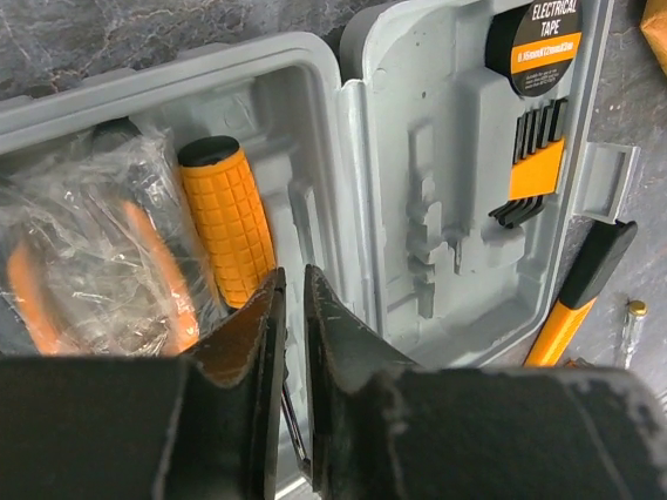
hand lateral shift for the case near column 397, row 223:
4.7 cm right.
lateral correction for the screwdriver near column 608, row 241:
Right.
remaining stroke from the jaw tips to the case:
5.1 cm.
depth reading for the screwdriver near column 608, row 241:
29.6 cm.
